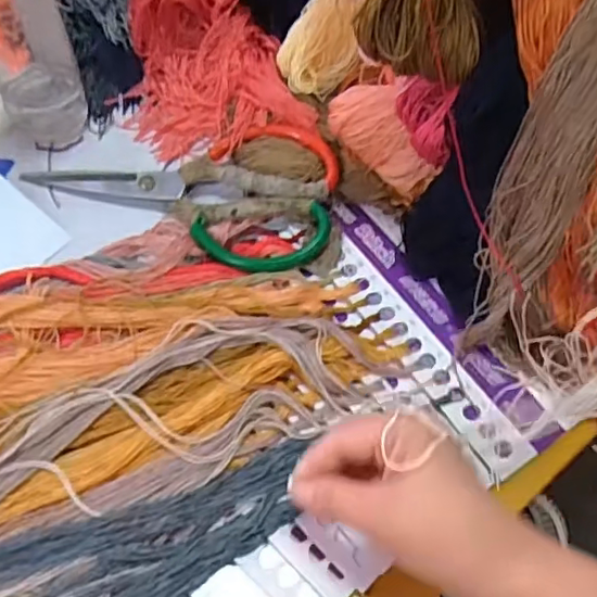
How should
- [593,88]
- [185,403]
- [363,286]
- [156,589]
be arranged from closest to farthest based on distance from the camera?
[593,88]
[156,589]
[185,403]
[363,286]

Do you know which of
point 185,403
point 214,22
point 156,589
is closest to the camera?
point 156,589

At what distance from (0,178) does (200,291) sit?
0.170m

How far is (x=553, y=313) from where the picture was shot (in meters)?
0.361

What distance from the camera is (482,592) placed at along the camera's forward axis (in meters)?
0.243

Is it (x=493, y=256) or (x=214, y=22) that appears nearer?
(x=493, y=256)

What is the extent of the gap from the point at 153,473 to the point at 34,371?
9.7 cm

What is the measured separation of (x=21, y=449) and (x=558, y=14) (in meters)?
0.348

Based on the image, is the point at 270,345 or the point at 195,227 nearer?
the point at 270,345

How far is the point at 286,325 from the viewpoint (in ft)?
1.261

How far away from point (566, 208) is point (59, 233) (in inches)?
12.75

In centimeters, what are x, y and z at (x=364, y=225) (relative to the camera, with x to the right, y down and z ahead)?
(4.6, -5.1, 43.6)

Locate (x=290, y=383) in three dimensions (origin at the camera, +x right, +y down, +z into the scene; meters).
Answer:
(-0.005, 0.051, 0.377)

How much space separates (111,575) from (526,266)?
10.79 inches

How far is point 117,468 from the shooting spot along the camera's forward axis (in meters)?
0.339

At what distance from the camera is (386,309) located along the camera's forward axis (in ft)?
1.329

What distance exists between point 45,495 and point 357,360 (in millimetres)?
187

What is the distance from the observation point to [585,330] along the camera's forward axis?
0.363m

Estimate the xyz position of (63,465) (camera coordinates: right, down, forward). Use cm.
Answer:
(-12.7, 9.0, 33.9)

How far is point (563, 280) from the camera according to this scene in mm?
349

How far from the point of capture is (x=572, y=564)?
0.809 ft

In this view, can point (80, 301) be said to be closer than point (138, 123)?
Yes

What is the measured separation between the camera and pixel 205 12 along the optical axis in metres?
0.469
